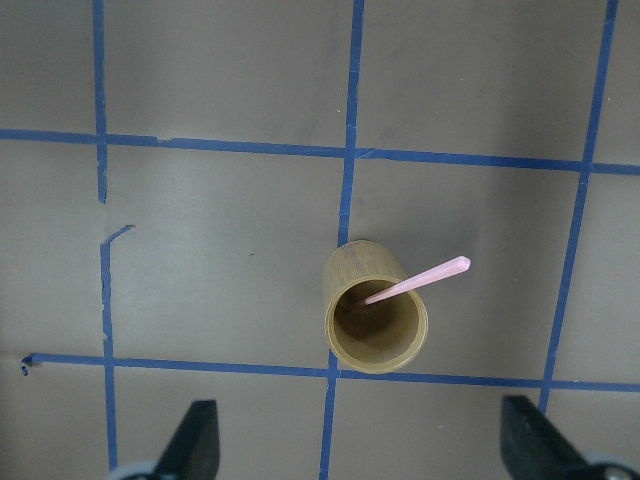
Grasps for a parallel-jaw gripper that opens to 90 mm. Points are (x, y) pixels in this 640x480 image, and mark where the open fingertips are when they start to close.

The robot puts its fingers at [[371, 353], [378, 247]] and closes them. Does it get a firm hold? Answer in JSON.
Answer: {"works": false, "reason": "finger_hits_object"}

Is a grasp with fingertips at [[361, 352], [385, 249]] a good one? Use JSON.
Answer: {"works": false, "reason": "finger_hits_object"}

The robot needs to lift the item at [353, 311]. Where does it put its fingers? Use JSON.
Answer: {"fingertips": [[318, 312], [426, 294]]}

